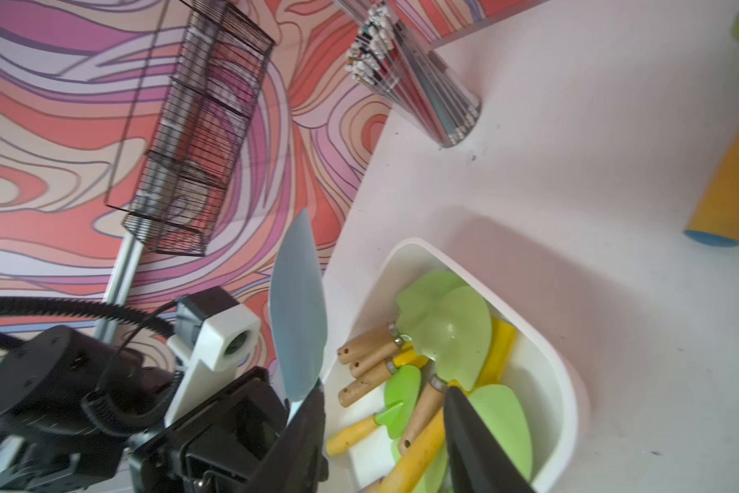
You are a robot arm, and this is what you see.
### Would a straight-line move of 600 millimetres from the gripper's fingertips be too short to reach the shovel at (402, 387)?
nope

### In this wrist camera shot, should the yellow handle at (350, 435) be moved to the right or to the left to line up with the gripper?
right

